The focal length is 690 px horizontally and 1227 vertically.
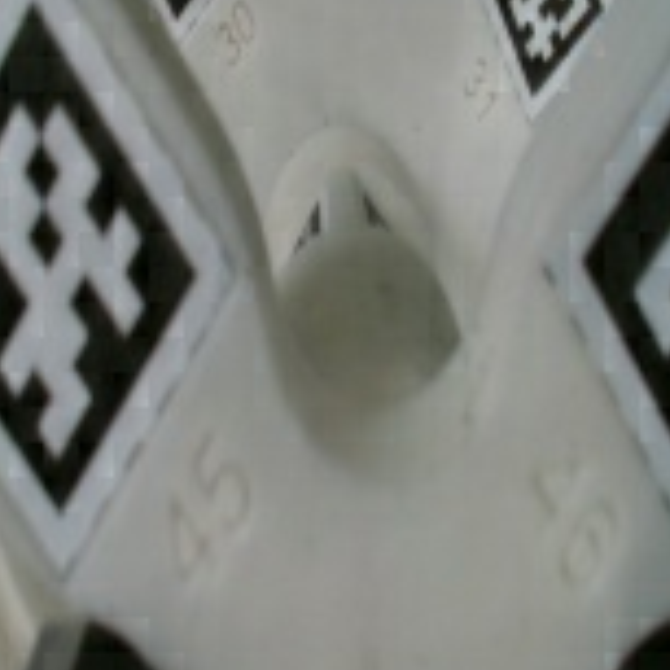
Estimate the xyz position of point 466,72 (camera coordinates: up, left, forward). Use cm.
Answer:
(3.7, -3.3, 17.2)

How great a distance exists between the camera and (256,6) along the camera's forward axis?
16.7 cm

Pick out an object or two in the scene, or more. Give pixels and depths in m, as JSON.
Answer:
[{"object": "raised hub", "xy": [361, 273], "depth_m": 0.109}]

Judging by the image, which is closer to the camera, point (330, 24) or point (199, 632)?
point (199, 632)

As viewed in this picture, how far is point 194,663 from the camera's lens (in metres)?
0.07

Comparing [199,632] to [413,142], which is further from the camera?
[413,142]

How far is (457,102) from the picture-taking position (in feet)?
0.57

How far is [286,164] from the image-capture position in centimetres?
17.5

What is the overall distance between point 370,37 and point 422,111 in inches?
0.67

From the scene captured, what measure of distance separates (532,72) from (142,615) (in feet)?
0.44

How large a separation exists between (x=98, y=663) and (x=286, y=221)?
107 millimetres

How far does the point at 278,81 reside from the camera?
171mm

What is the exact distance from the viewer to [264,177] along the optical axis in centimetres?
17.5

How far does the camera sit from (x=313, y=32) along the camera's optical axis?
0.17 metres

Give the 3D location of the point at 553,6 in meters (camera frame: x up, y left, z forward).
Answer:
(0.046, -0.054, 0.170)

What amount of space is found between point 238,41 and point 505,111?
2.67 inches

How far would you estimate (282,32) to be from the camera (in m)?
0.17

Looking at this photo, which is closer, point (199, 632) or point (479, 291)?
point (199, 632)
